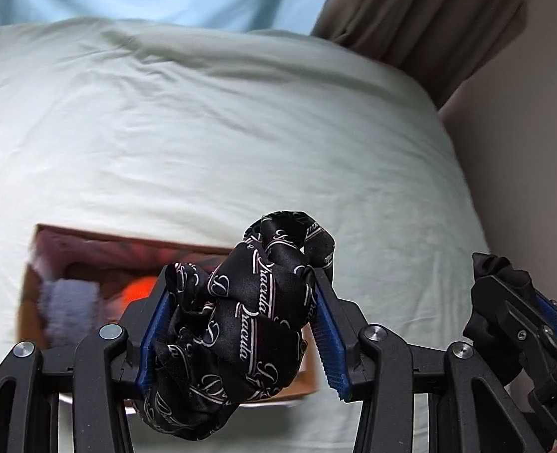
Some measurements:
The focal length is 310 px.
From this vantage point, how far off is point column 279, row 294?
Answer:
That's 0.093 m.
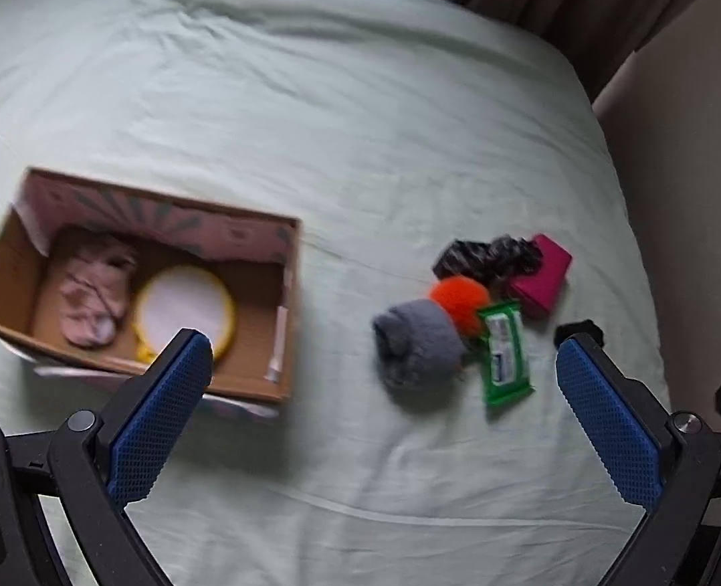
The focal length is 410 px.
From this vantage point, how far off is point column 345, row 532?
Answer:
That's 0.368 m.
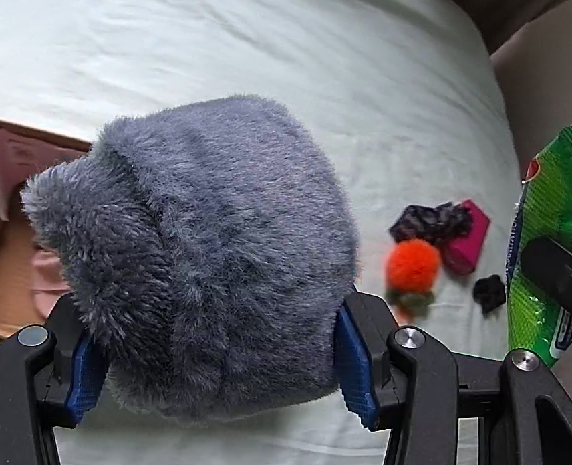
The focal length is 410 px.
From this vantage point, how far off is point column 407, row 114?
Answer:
That's 0.636 m.
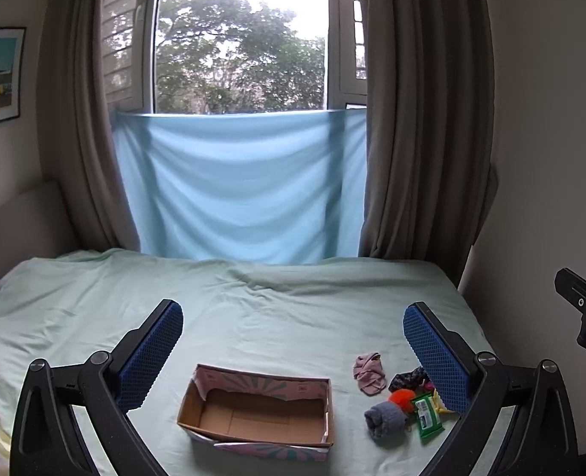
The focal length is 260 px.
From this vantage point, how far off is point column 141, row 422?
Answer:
That's 0.447 m.
